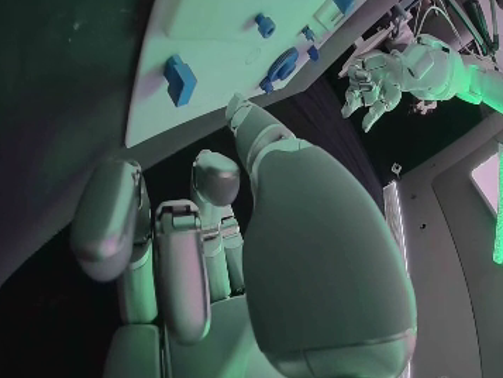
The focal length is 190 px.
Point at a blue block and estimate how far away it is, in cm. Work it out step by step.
Position in the image: (179, 79)
Edge pixels: (169, 60), (189, 100)
Size in the image = sqrt((189 - 169)^2 + (100 - 60)^2) = 45 px
Actual size: about 2.9 cm
Depth = focal length * actual size / size in the image = 190 * 2.9 / 45 = 12.2 cm
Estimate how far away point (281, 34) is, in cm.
20.2
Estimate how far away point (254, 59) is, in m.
0.221
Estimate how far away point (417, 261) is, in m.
1.533
